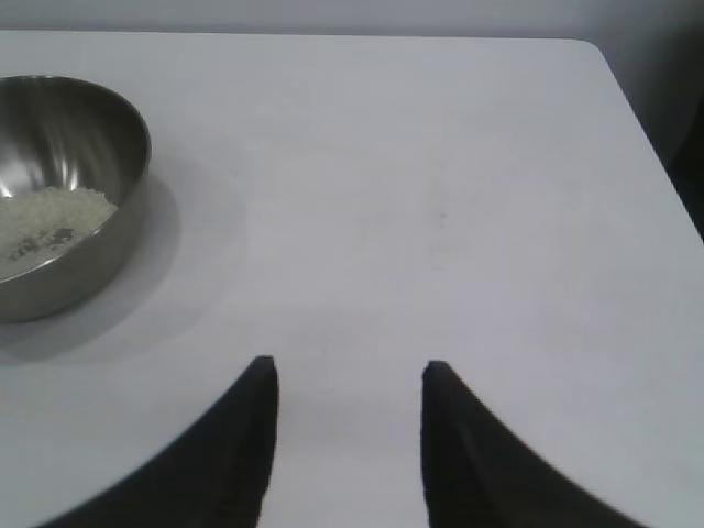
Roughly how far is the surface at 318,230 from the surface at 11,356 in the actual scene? Best guess: 147mm.
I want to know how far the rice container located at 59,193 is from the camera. Roughly 289mm.
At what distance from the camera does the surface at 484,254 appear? Looks like 277mm.
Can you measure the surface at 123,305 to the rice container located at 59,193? Approximately 75mm.
